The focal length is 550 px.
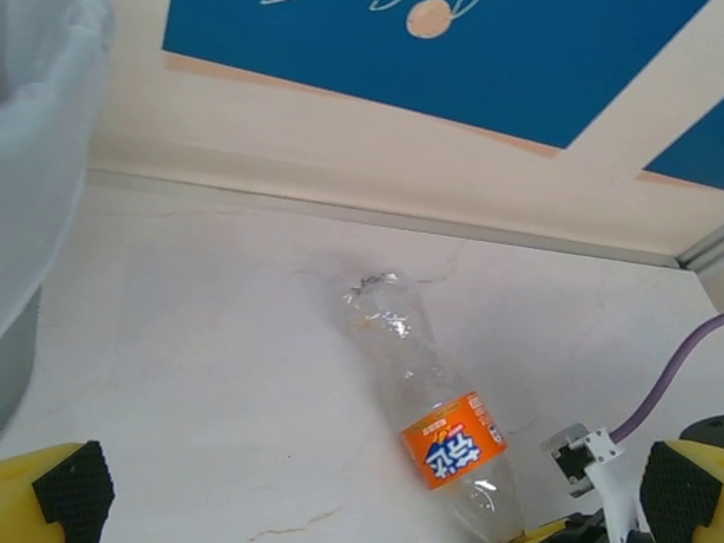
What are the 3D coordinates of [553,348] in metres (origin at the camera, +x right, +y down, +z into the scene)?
(0.207, 0.083, 0.590)

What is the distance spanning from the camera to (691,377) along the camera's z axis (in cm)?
66.5

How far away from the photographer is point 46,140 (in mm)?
156

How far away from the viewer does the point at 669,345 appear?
68.3cm

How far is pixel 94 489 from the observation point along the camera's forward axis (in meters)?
0.09

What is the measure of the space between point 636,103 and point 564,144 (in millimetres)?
77

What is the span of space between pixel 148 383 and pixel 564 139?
0.46m

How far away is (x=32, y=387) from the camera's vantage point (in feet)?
1.18

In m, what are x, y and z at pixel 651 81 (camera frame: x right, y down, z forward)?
(0.279, -0.183, 0.518)

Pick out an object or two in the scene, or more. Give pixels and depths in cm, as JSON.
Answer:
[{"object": "translucent bag liner", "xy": [2, 141], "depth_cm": 13.4}]

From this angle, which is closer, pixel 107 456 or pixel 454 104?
pixel 107 456

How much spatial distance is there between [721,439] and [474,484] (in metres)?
0.16

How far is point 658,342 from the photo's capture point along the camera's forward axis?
675 mm

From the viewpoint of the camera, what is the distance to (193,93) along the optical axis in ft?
1.43

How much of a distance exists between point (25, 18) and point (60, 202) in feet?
0.21

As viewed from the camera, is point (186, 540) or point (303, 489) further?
point (303, 489)

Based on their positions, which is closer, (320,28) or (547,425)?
(320,28)

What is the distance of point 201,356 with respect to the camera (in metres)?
0.42
